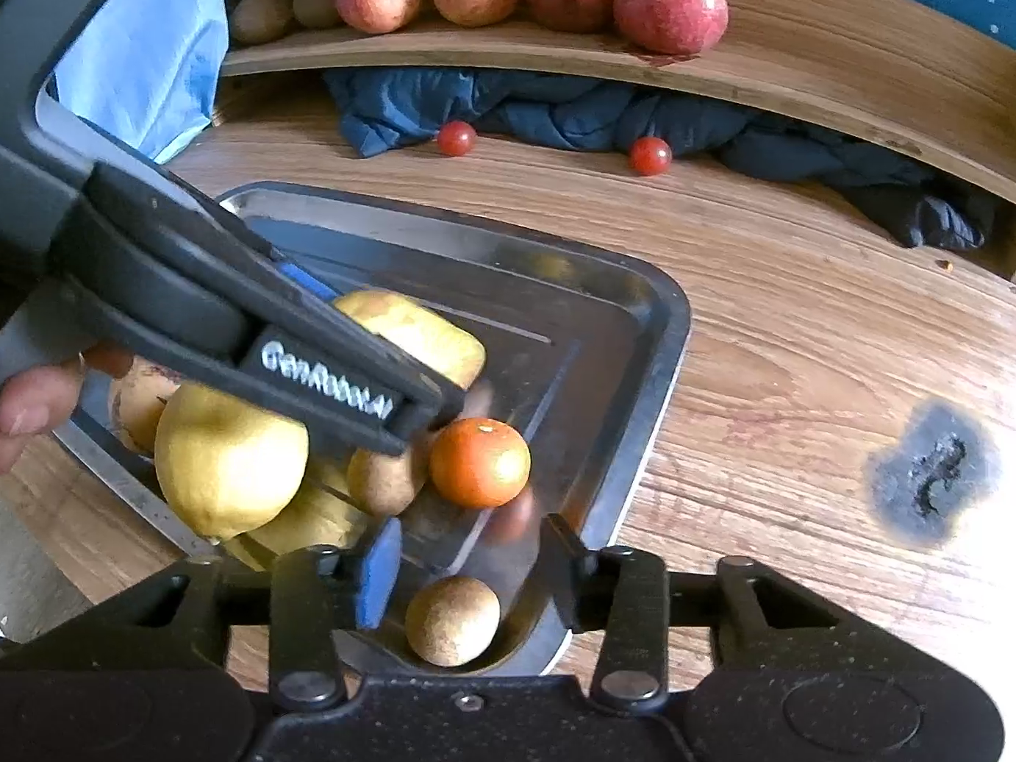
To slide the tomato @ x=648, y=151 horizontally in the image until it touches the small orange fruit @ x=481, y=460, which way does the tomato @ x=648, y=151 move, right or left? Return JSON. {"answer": "left"}
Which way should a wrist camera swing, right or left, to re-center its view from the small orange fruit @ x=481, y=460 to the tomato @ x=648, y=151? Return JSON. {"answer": "right"}
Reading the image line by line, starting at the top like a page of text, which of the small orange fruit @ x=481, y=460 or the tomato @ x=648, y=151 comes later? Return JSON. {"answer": "the small orange fruit"}
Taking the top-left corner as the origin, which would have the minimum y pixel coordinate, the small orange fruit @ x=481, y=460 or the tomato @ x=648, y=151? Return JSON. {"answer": "the tomato"}
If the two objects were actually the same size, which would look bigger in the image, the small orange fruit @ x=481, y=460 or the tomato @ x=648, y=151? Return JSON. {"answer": "the small orange fruit"}
